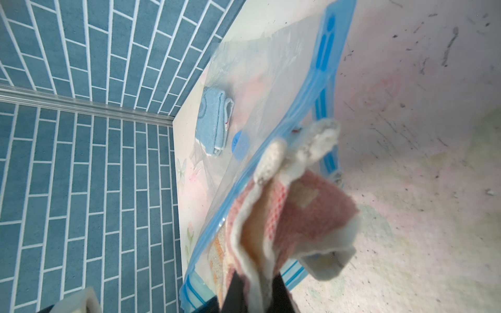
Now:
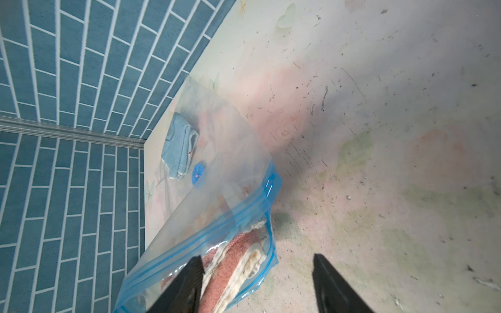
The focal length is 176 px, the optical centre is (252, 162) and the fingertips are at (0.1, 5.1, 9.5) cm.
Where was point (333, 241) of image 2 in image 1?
[453, 249]
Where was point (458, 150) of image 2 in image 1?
out of view
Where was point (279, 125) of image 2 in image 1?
[361, 92]
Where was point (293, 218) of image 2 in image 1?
[380, 213]
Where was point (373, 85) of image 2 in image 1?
out of view
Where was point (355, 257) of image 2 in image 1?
[496, 276]
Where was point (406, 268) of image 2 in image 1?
out of view
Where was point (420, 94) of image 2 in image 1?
out of view
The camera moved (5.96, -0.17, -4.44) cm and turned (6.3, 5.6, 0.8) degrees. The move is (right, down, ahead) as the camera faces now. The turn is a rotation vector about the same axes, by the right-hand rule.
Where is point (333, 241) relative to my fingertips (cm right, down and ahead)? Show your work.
Same point in image 1: (453, 249)
Lens distortion: small
With the camera's turn undone = (453, 249) rotated by (-6.3, -5.6, -0.8) degrees = (428, 261)
Shift in x = 428 - 333 = 95 px
Pixels from centre = 428 - 252 = 176 px
Depth = (focal length × move right - pixels from centre × move ahead) / shift = (176 × 5.96 - 176 × (-4.44)) / 95 = (1048.96 - (-781.44)) / 95 = 1830.4 / 95 = 19.3 cm
Right of the camera ≈ 8.9 cm
Down from the camera ≈ 8.1 cm
Offset = (right, down, depth) - fingertips = (8.9, 8.1, 19.3) - (0.1, 5.1, 9.5) = (8.8, 3.0, 9.8) cm
Would the fingertips close on that exact spot? no
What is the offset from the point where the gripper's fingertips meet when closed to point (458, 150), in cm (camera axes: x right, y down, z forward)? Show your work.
Same point in image 1: out of view, so can't triangulate
Depth by eye ≈ 13.6 cm
Right of the camera = (x - centre x) × depth / focal length = (458 - 252) × 13.6 / 176 = 15.9 cm
Down from the camera = (y - centre y) × depth / focal length = (150 - 162) × 13.6 / 176 = -0.9 cm
Offset = (right, down, depth) - fingertips = (15.9, -0.9, 13.6) - (0.1, 5.1, 9.5) = (15.8, -6.0, 4.1) cm
Would the fingertips close on that exact spot? no
